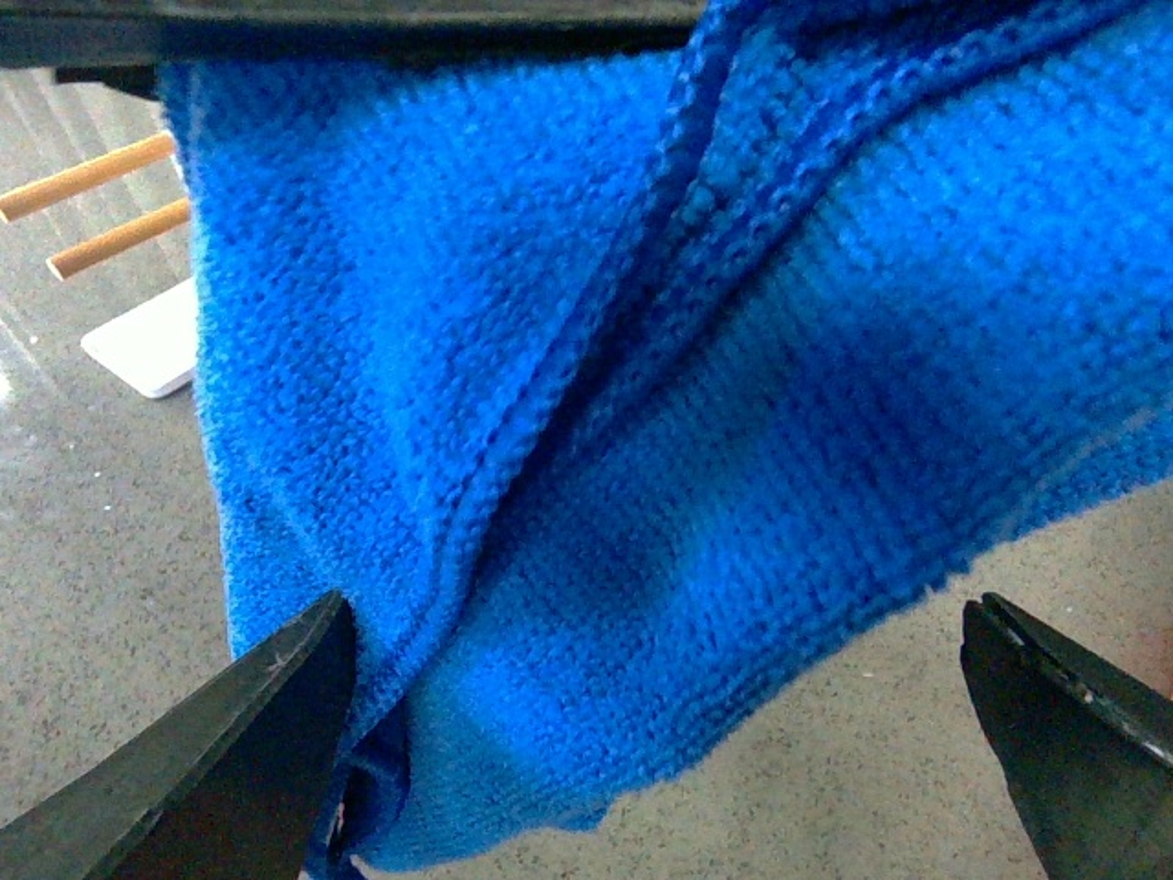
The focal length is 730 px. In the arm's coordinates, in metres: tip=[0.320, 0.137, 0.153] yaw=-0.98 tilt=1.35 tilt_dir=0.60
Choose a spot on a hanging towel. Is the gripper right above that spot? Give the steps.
Hanging towel: pixel (642, 406)
Going straight down, the gripper lands at: (644, 612)
Error right in the picture: about 0.000 m
Error up in the picture: about -0.002 m
Picture right, in the arm's axes = (cos(yaw), sin(yaw)) = (cos(-0.98), sin(-0.98)) = (0.557, -0.830)
Picture up, in the arm's axes = (-sin(yaw), cos(yaw)) = (0.830, 0.557)
Move = error right * picture right + error up * picture up = 0.000 * (0.557, -0.830) + (-0.002) * (0.830, 0.557) = (-0.002, -0.001) m
Target = tip + move = (0.320, 0.137) + (-0.002, -0.001) = (0.318, 0.136) m
Distance to move = sqrt((-0.002)^2 + (-0.001)^2) = 0.002 m
Lined up (within 0.02 m)? 0.002 < 0.02, so yes
